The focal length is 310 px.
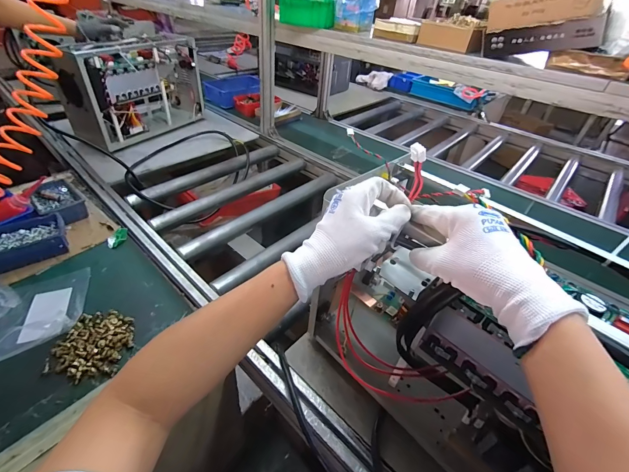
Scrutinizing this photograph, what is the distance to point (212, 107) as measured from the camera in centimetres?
134.3

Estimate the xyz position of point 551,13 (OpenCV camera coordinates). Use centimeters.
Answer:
(45.0, -42.6, 59.8)

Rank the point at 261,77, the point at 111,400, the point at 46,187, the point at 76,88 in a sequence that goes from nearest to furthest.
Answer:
the point at 111,400 → the point at 46,187 → the point at 76,88 → the point at 261,77

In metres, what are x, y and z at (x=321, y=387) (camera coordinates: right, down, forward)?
(0.009, 0.246, 0.512)

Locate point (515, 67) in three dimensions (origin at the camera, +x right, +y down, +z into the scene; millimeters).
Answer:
(425, -360, 665)

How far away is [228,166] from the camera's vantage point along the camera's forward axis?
42.67 inches

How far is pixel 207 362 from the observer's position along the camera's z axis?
0.279m

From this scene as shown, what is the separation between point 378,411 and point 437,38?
82.9cm

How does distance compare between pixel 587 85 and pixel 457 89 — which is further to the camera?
pixel 457 89

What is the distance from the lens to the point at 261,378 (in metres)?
0.527

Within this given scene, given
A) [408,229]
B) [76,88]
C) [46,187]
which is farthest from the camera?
[76,88]

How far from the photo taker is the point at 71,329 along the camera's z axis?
513 mm

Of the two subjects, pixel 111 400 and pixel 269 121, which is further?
pixel 269 121

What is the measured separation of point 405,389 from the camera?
0.506 metres

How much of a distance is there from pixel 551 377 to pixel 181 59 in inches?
58.84

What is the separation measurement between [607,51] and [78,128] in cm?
144.9

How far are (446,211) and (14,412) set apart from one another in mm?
629

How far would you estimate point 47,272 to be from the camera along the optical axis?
0.617 metres

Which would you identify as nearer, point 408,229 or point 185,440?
point 408,229

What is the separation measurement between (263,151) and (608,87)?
965 millimetres

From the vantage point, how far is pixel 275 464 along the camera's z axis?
105.6 centimetres

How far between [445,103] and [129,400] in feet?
6.449

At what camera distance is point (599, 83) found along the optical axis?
23.35 inches
